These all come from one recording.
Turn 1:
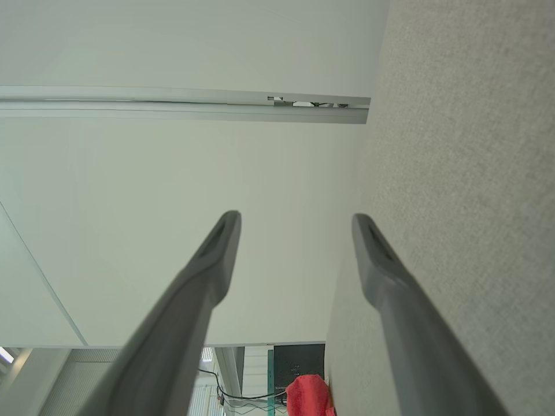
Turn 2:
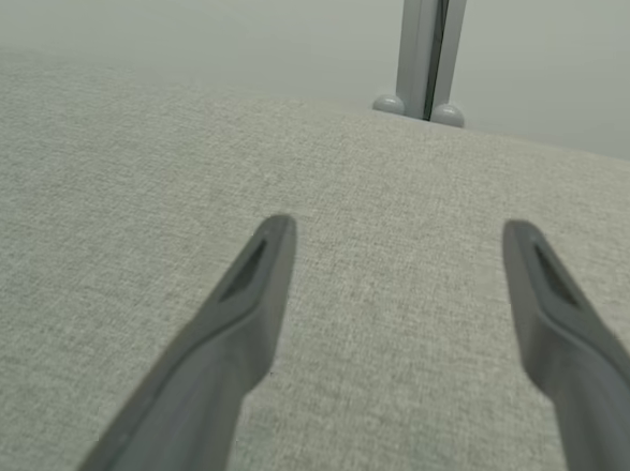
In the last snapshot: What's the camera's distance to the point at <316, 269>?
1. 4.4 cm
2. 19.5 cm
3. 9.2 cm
2.
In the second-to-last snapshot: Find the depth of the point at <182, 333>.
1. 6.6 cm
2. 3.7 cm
1.
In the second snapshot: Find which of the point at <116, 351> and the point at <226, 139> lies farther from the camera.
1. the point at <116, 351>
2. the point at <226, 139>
2.
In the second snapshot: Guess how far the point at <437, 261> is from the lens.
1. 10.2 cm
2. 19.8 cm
2.
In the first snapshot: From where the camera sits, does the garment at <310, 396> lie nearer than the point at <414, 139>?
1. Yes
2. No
2.
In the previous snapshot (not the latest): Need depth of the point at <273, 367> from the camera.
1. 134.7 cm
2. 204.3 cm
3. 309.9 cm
2.
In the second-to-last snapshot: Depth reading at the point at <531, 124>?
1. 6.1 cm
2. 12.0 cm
2.
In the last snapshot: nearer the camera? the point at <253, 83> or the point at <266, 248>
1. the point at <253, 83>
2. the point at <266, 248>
2.
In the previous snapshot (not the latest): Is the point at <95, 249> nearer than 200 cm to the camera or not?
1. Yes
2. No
1.
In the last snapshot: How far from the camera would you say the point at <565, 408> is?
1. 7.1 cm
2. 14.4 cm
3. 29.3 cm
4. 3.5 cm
1.
